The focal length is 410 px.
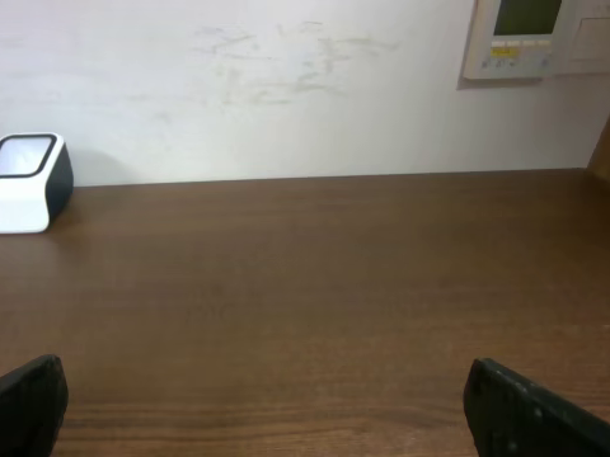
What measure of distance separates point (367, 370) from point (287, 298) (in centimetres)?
10.3

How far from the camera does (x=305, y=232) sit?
496mm

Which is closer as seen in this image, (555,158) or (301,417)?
(301,417)

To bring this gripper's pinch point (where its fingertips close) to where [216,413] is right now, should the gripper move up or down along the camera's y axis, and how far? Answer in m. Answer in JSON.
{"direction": "down", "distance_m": 0.092}

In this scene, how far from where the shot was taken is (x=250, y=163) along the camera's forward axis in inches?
24.53

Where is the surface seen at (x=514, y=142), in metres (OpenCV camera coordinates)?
(0.328, -0.136, 0.684)

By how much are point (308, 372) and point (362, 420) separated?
0.053 metres

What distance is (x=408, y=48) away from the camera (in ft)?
1.911

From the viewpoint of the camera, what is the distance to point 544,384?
12.60 inches

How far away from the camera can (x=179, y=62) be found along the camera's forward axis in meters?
0.536

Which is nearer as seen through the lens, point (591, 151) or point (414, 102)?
point (414, 102)

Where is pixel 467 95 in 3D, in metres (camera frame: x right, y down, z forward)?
(0.237, -0.196, 0.632)

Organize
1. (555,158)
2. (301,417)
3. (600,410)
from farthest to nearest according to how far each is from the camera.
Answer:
(555,158), (600,410), (301,417)

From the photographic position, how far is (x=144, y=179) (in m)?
0.606

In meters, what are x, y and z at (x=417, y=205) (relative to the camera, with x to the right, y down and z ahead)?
(0.150, -0.032, 0.575)

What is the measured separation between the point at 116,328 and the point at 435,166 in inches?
21.06

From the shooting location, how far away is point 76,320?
1.134ft

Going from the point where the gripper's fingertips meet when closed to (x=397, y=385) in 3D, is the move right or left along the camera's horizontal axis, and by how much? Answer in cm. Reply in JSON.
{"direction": "right", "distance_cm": 7.6}

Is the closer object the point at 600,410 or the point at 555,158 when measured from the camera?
the point at 600,410

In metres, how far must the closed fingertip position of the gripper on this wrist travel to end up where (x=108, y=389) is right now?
0.248

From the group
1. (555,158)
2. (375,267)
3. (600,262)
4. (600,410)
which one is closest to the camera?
(600,410)

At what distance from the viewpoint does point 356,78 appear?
1.931ft

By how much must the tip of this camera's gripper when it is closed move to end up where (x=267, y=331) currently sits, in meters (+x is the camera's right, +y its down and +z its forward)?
(-0.022, 0.053, 0.253)

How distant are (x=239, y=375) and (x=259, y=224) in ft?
0.768

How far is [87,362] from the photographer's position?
30.6 cm

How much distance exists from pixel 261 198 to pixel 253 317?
24.6 centimetres

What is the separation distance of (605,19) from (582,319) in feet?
1.516
